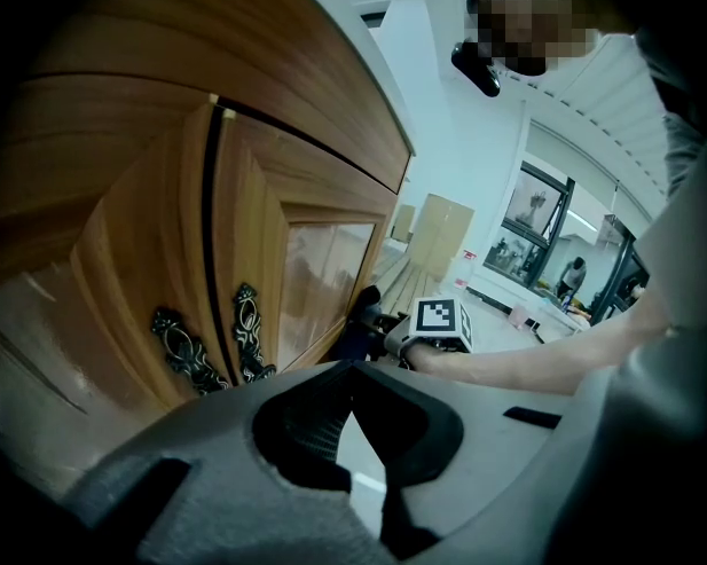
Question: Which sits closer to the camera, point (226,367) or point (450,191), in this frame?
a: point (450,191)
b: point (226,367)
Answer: b: point (226,367)

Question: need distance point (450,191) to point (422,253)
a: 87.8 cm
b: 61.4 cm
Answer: a: 87.8 cm

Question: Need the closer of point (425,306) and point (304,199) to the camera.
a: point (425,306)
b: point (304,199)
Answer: b: point (304,199)

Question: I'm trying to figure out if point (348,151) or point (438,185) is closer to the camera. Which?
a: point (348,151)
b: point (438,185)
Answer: a: point (348,151)

